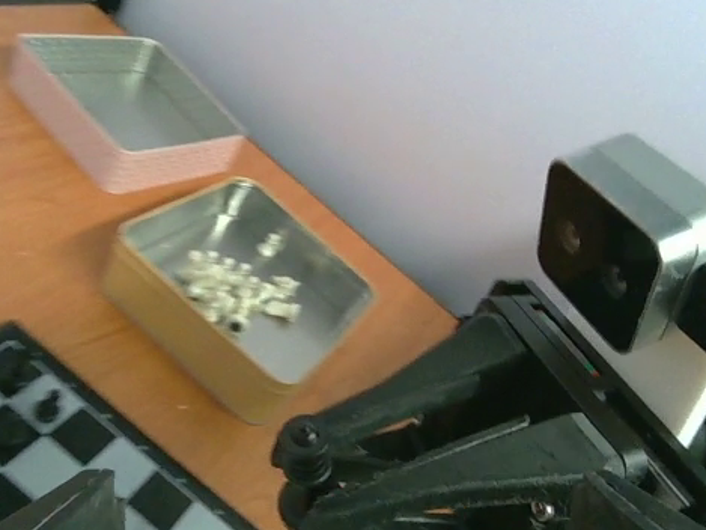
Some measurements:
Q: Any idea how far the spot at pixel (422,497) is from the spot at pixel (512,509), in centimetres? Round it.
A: Approx. 4 centimetres.
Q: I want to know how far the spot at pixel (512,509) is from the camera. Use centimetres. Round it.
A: Approx. 17 centimetres.
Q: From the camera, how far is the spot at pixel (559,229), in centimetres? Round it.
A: Approx. 16 centimetres.
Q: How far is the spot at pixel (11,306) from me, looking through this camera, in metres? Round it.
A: Approx. 0.41 metres.
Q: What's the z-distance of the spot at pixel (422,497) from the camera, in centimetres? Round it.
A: Approx. 14 centimetres.
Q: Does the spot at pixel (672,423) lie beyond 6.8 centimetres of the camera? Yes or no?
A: Yes.
